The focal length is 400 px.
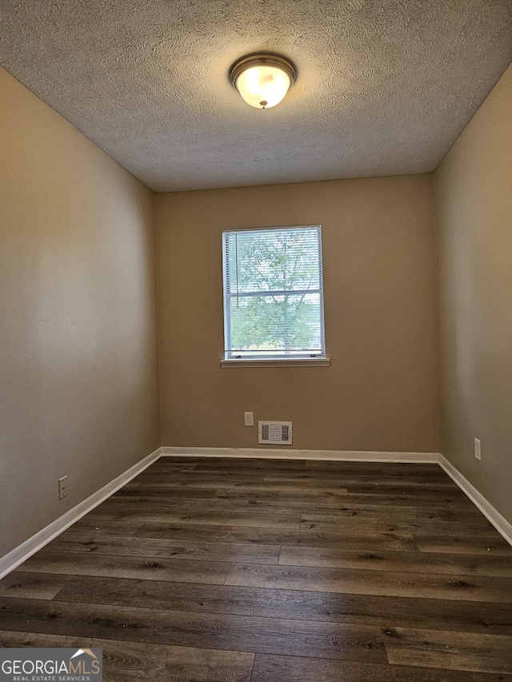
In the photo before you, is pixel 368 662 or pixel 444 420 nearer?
pixel 368 662

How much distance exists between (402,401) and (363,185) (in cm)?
201

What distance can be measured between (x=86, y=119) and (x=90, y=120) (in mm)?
24

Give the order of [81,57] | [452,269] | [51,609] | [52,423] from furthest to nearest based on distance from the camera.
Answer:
[452,269] > [52,423] > [81,57] > [51,609]

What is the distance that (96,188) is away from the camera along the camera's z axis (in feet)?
9.56

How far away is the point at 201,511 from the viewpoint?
2650 mm

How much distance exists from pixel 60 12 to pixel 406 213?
2913 mm

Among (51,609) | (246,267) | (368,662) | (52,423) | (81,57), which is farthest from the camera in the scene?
(246,267)

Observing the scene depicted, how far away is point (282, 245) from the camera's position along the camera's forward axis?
150 inches

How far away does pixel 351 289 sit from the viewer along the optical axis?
12.1 feet

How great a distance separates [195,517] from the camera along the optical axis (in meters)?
2.56

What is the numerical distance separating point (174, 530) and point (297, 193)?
300cm

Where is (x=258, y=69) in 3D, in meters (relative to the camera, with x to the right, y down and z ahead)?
(0.01, -1.39, 2.05)

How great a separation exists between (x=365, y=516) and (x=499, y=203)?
2.03 m

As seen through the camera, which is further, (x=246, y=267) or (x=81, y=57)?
(x=246, y=267)

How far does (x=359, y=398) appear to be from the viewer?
12.0 ft

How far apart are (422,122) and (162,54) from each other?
174 centimetres

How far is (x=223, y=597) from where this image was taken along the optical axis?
5.76 feet

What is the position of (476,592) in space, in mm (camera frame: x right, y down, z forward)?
(964, 1099, 1750)

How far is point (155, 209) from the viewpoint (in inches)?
156

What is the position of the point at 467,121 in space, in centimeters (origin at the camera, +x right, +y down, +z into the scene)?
(142, -147, 269)

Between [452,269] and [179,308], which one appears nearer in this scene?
[452,269]

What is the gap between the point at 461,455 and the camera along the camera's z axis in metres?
3.02
